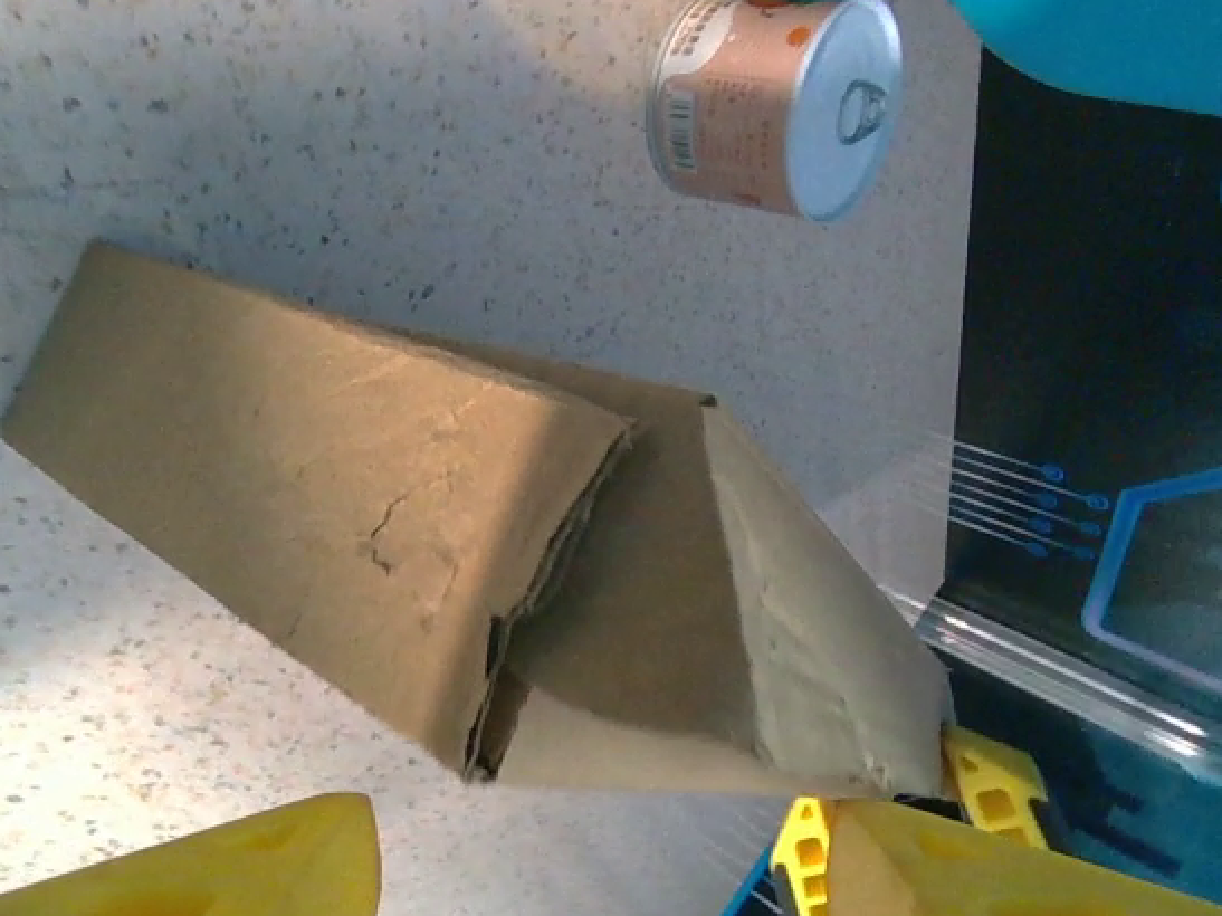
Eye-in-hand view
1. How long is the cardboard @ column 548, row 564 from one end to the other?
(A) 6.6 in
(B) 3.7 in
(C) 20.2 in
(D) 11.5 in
D
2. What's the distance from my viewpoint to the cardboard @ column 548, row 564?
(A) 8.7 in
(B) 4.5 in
B
